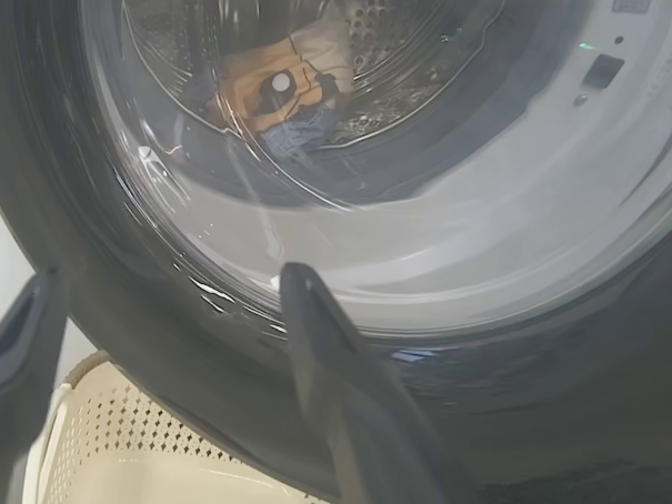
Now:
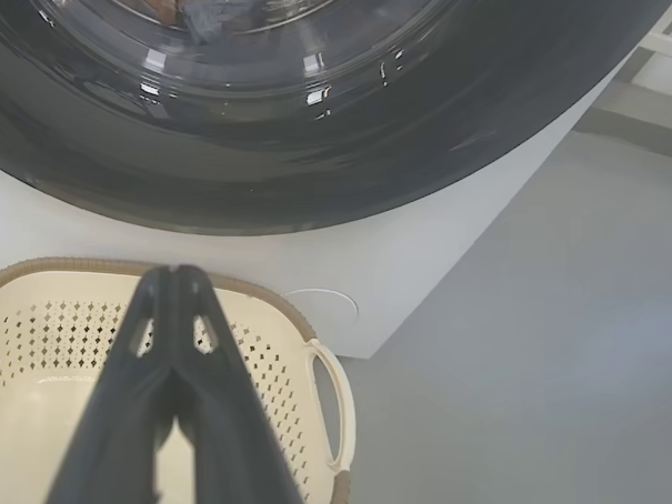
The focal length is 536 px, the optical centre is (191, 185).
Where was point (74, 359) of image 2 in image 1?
[146, 441]
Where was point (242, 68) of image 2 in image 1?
[316, 184]
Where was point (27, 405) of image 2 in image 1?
[100, 487]
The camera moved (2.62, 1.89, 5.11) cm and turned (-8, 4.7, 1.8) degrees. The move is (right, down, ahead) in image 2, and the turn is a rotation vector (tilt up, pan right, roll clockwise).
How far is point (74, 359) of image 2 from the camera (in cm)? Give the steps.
In image 1: (146, 441)
Lens distortion: small
With the camera's turn undone = (146, 441) rotated by (8, -4.7, -1.8) degrees = (112, 358)
Shift in x = 112 - 74 = 38 px
Pixels from centre = 112 - 191 = -79 px
Depth = (focal length * move right - pixels from centre * move ahead) / shift = (536 * 2.62 - (-79) * 5.11) / 38 = (1404.32 - (-403.69)) / 38 = 1808.01 / 38 = 47.6 cm
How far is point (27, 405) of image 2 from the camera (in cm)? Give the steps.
In image 1: (100, 487)
Lens distortion: small
With the camera's turn undone = (100, 487) rotated by (8, -4.7, -1.8) degrees = (70, 402)
Shift in x = 70 - 27 = 43 px
Pixels from centre = 70 - 191 = -121 px
Depth = (focal length * move right - pixels from centre * move ahead) / shift = (536 * 2.62 - (-121) * 5.11) / 43 = (1404.32 - (-618.31)) / 43 = 2022.63 / 43 = 47.0 cm
